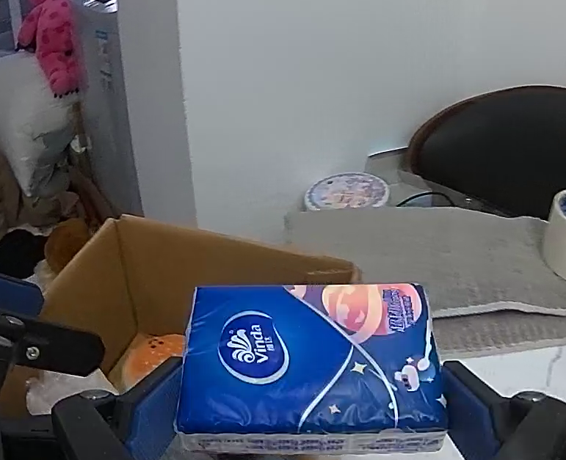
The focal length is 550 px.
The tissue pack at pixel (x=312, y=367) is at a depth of 127 mm.
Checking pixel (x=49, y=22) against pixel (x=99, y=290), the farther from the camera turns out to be pixel (x=49, y=22).
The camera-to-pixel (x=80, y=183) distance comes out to 1654 mm.
